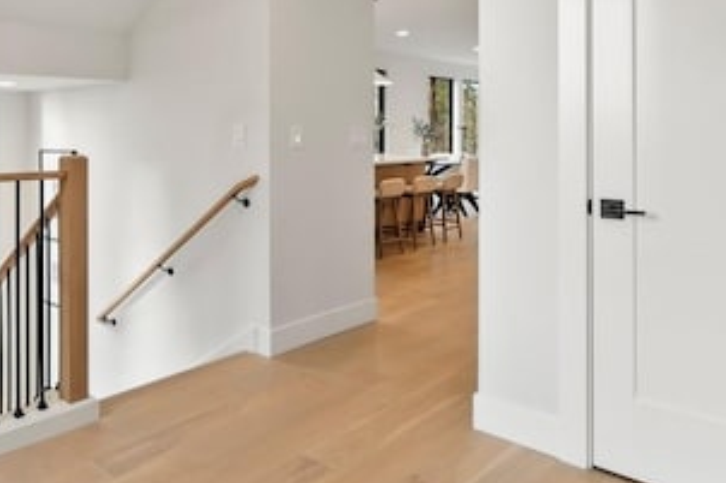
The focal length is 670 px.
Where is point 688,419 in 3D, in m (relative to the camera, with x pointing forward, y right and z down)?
(2.64, 1.03, 0.57)

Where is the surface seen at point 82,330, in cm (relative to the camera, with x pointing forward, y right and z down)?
(271, -119, 38)

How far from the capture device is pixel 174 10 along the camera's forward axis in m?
4.07

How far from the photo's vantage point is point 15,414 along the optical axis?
256 cm

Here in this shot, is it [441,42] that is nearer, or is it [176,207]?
[176,207]

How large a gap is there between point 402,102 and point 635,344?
10.2m

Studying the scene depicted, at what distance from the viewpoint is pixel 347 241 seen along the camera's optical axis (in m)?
4.32

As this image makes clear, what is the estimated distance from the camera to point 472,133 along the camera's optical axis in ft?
49.5

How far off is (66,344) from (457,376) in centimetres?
197

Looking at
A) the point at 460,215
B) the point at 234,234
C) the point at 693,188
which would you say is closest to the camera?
the point at 693,188

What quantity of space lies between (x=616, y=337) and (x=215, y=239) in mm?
2243

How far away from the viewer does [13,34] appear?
12.6ft

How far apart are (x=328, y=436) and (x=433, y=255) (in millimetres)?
4717

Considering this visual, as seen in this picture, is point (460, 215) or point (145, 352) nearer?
point (145, 352)

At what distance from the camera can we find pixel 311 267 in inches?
160

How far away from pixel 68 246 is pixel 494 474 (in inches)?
72.4

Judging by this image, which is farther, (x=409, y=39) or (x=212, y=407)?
(x=409, y=39)

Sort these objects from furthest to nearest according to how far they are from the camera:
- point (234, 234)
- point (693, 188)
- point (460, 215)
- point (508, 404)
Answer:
point (460, 215)
point (234, 234)
point (508, 404)
point (693, 188)

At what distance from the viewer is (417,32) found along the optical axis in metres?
10.1

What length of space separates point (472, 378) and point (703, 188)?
5.09ft

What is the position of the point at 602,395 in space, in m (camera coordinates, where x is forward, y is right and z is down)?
(2.79, 0.82, 0.54)

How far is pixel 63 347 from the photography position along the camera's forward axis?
2697mm

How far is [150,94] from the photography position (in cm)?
433
